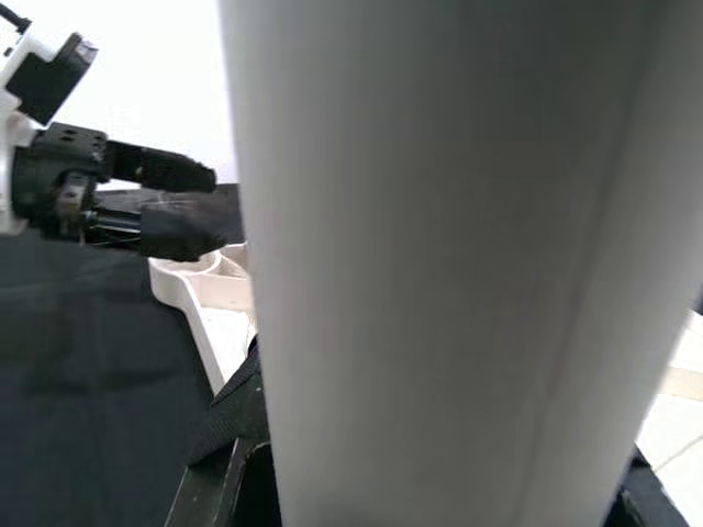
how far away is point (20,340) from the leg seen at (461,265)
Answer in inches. 13.7 inches
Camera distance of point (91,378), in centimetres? 28.5 centimetres
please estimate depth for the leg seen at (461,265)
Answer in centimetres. 4.4 centimetres
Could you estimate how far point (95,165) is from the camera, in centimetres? 26.5 centimetres
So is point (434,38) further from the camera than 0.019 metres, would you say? Yes
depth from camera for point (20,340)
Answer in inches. 11.7 inches
